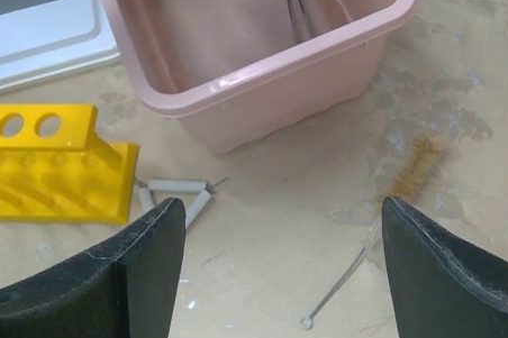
Input: How far does the TCP still need to travel forward to reach the level of the yellow test-tube rack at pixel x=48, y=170? I need it in centimeters.
Output: Around 19.1 cm forward.
Input: How far into the scene is the pink tub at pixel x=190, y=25, counting from the camera? I need it in centimeters.
Output: About 52.3 cm from the camera.
Input: Right or left: which way to slide the gripper toward the pink tub?
Output: I'm going with left.
